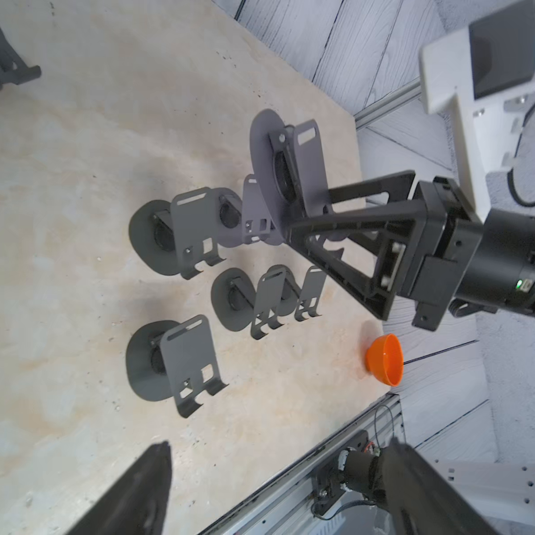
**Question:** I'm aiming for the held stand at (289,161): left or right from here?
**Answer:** right

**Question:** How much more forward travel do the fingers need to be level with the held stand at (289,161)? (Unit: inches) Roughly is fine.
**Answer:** 5

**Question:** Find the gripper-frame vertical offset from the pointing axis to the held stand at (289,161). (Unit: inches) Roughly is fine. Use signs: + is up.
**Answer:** 3

